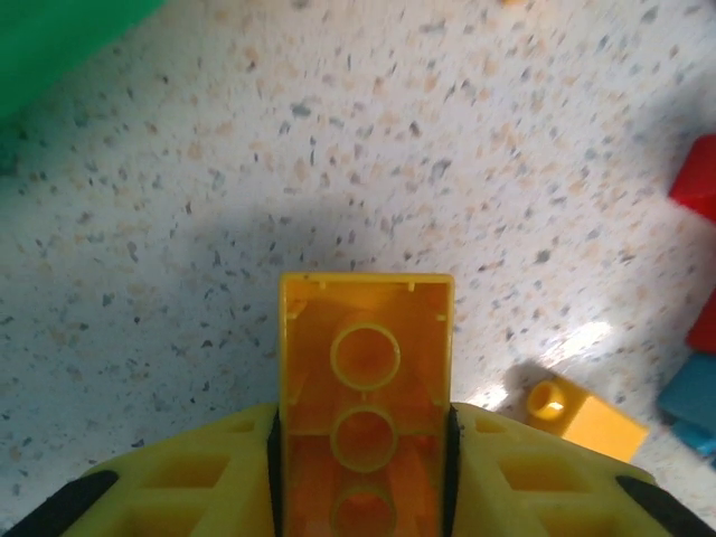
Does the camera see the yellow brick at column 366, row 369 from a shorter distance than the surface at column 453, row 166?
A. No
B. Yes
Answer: B
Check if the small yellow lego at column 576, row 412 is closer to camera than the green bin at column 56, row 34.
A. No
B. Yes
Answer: A
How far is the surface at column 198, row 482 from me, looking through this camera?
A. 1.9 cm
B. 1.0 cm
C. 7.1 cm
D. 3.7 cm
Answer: C
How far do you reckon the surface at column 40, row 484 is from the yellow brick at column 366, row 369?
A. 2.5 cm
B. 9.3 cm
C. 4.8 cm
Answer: B
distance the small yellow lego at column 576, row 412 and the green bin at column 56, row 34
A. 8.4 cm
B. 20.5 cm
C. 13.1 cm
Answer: C
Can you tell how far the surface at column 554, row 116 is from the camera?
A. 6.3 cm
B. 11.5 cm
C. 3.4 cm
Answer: B
